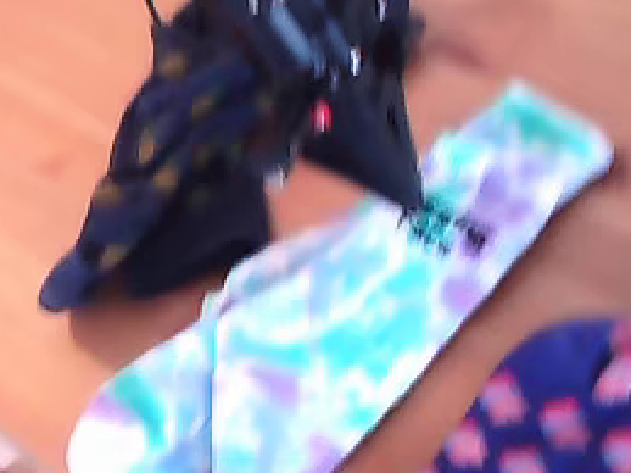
the dotted sock near (169,176) or the spotted sock near (571,449) farther away: dotted sock
estimated depth of the spot at pixel (213,208) (mm): 589
camera depth of the spot at pixel (191,362) (mm): 489
distance camera to the spot at pixel (598,96) (mm): 611
the spot at pixel (322,157) camera range (mm): 518
distance from camera to the spot at pixel (342,430) (mm): 498
